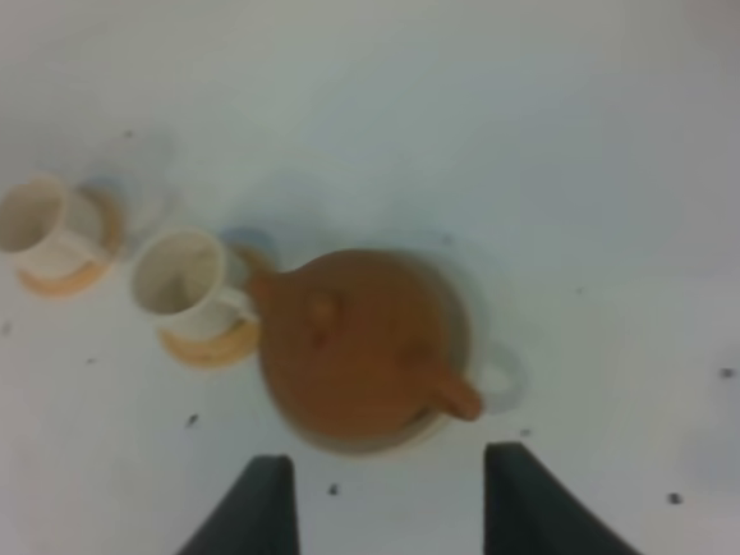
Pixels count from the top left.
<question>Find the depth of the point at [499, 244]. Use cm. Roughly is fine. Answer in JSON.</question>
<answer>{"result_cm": 40}</answer>
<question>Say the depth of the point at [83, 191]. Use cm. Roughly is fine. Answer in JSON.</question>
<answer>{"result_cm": 50}</answer>
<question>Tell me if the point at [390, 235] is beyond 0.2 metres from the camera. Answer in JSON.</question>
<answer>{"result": true}</answer>
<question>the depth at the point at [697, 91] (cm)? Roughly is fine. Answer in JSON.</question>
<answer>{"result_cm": 40}</answer>
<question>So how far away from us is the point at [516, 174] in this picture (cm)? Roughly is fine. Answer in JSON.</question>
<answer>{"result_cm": 41}</answer>
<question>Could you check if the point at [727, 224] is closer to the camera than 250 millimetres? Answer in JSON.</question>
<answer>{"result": false}</answer>
